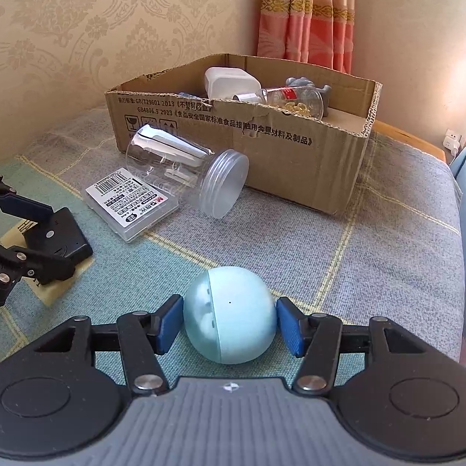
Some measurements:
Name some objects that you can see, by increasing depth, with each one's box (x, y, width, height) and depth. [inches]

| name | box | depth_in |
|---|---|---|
| clear plastic jar | [126, 124, 123, 95] | 7.2 |
| cardboard box | [106, 54, 275, 160] | 7.4 |
| clear plastic case | [82, 168, 96, 74] | 8.4 |
| clear glass bottle | [233, 86, 91, 33] | 10.1 |
| white plastic container | [204, 67, 57, 32] | 11.9 |
| gray toy figure | [286, 77, 45, 40] | 11.9 |
| white power socket | [443, 129, 19, 28] | 38.0 |

